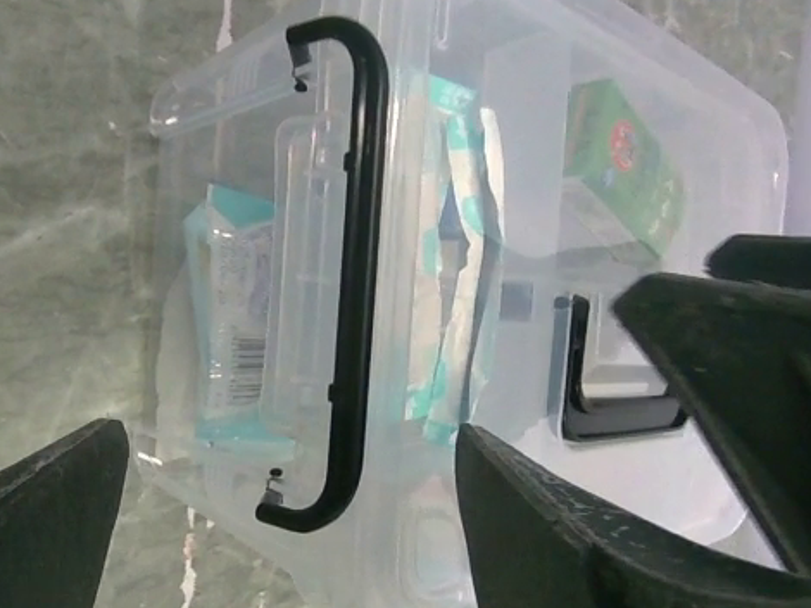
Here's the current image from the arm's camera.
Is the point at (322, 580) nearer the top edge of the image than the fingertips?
No.
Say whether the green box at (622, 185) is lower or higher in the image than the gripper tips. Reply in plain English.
The green box at (622, 185) is higher in the image.
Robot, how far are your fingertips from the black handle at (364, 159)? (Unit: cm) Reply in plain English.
Distance from the claw tips to the black handle at (364, 159) is estimated at 6.1 centimeters.
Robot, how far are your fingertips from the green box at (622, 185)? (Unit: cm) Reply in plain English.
Distance from the claw tips to the green box at (622, 185) is estimated at 13.0 centimeters.
